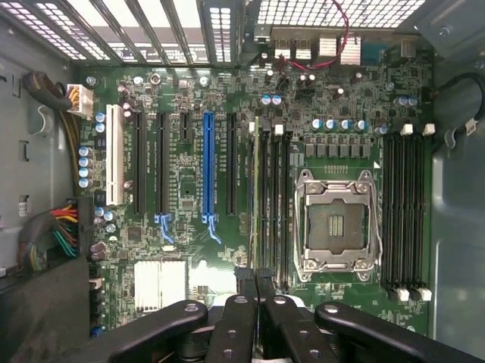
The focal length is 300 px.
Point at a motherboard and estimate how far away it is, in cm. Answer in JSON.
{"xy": [221, 172], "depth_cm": 27.2}
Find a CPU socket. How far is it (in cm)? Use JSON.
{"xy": [336, 230], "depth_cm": 27.3}
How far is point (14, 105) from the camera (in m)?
0.199
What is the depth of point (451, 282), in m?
0.256
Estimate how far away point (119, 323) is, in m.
0.271
